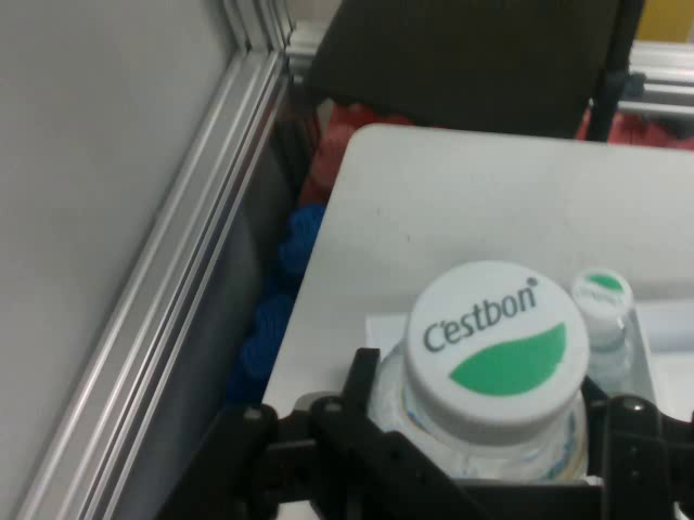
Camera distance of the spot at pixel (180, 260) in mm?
652

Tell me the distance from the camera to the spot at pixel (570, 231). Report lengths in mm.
597

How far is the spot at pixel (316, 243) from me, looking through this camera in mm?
636

